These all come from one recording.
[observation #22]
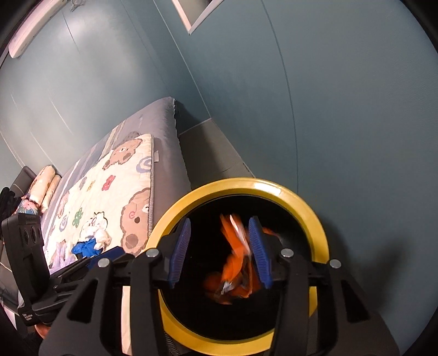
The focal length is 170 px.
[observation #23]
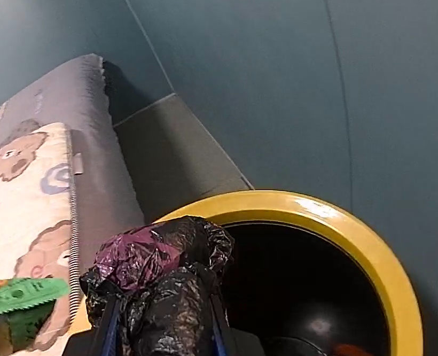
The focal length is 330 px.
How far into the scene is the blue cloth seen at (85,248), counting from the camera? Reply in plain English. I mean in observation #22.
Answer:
That's 32.2 centimeters.
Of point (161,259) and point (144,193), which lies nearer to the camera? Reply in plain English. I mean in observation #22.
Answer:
Point (161,259), I think.
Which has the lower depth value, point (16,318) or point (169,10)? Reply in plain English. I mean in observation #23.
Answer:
I'd say point (16,318).
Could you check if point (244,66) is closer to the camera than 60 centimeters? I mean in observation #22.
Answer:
Yes.
